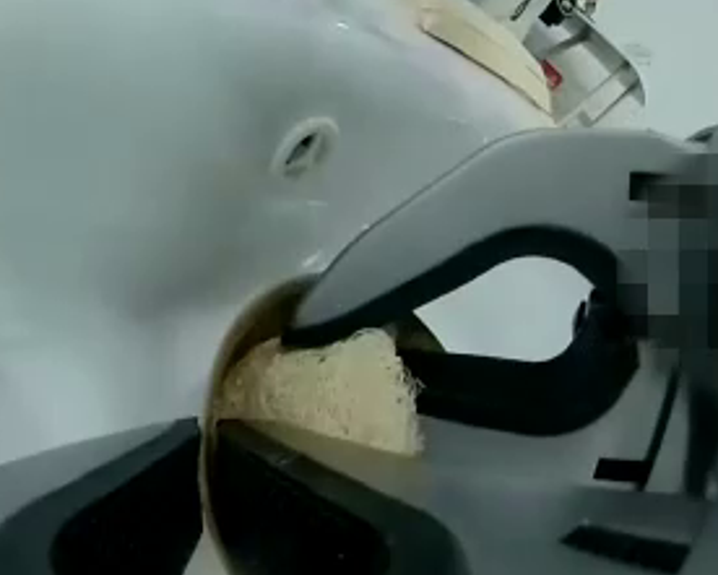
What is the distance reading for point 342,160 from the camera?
0.139 metres

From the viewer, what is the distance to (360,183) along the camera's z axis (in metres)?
0.154

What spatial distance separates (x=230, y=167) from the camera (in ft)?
0.343

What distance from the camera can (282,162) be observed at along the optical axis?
0.388 feet

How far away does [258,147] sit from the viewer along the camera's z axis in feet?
0.356

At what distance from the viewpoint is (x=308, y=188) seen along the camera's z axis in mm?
134

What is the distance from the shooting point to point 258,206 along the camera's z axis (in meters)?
0.121

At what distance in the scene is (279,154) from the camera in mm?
116

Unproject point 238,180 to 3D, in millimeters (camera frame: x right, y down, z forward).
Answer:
(-34, -32, 109)

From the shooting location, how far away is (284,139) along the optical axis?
0.374 ft
